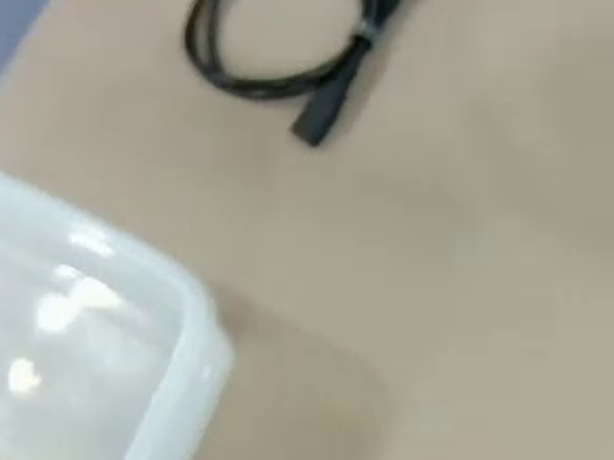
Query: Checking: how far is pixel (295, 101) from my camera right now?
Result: 21.5 in.
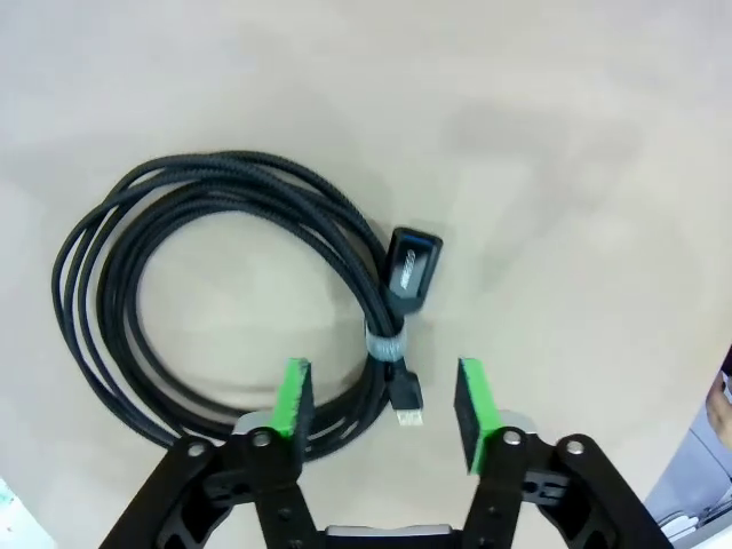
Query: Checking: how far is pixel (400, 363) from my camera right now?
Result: 6.7 in.
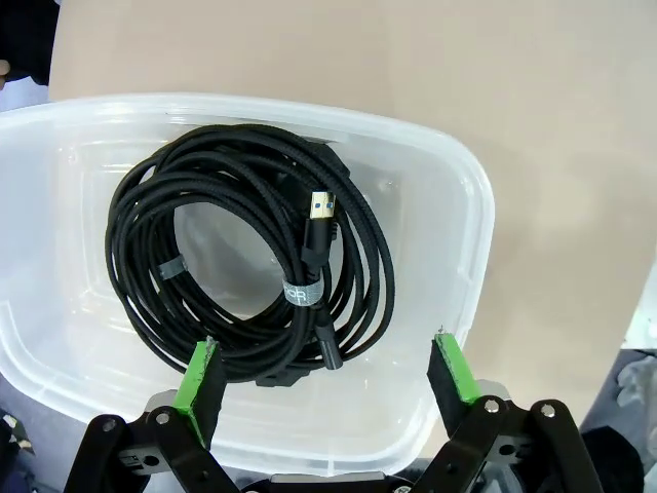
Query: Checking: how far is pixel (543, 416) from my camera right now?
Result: 3.3 in.
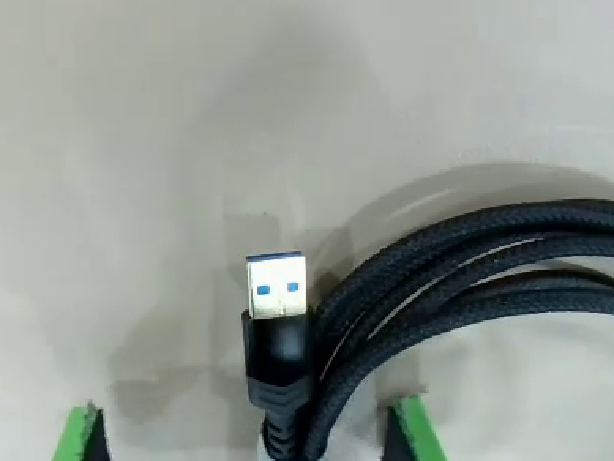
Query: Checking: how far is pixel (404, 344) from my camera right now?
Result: 4.8 in.
